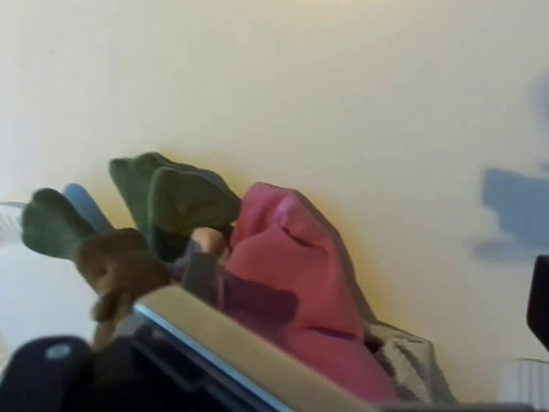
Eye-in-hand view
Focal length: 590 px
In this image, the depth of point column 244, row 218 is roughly 16.1 inches.
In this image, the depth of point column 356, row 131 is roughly 14.6 inches.
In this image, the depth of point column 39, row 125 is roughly 18.2 inches.
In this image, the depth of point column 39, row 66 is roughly 17.3 inches.
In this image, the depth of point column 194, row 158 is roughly 16.6 inches.
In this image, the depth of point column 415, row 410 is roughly 3.8 inches.
